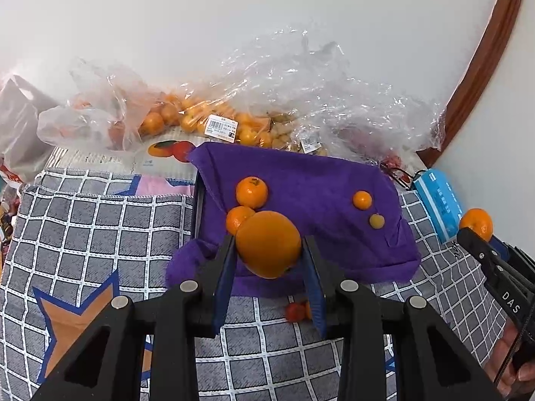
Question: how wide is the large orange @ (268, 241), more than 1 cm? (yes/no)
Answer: Yes.

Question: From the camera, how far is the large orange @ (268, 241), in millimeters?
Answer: Approximately 111 mm.

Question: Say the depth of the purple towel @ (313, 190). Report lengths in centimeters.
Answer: Approximately 37.2 cm.

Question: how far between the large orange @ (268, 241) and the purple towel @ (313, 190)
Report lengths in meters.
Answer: Approximately 0.271 m.

